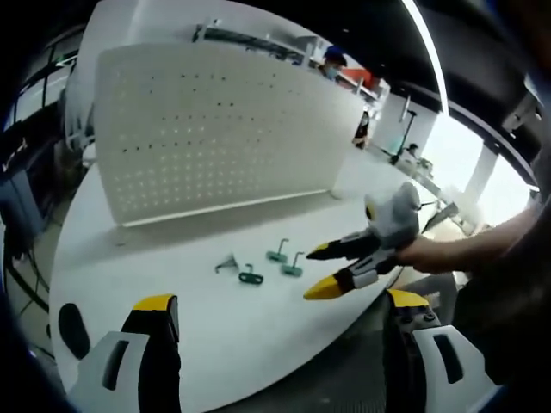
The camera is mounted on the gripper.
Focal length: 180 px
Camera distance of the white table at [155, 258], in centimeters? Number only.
28.4
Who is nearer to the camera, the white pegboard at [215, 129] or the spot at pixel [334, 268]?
white pegboard at [215, 129]
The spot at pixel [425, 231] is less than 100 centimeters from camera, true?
yes
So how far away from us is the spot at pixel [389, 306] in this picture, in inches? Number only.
3.1
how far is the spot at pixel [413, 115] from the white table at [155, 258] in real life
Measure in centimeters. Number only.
248.4
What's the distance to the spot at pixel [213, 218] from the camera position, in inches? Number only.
16.3
